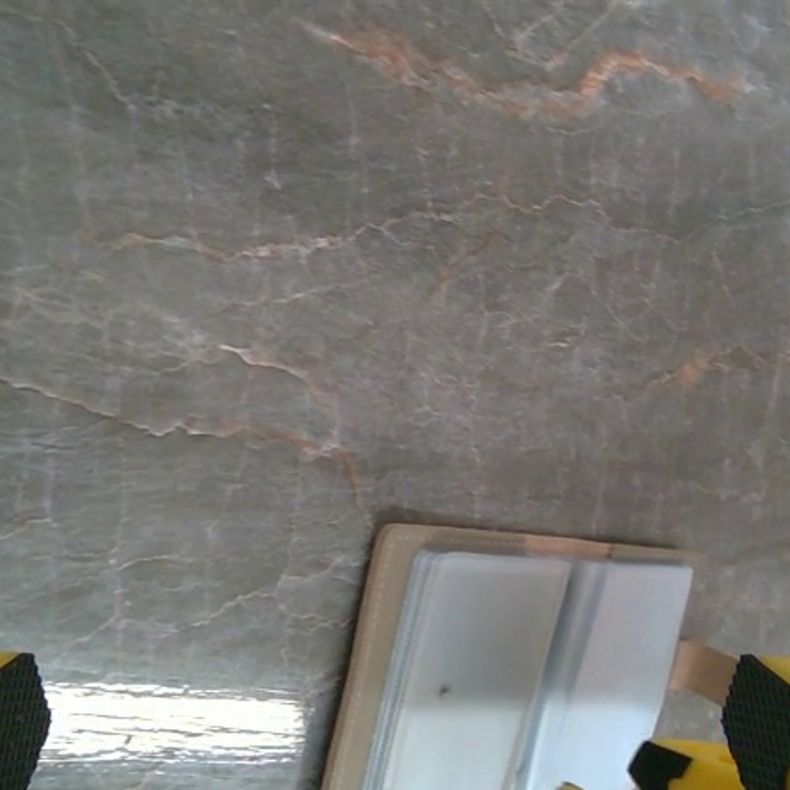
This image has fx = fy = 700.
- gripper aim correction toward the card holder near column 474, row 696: right 2.8 centimetres, down 10.0 centimetres
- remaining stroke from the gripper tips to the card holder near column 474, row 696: 9.2 centimetres
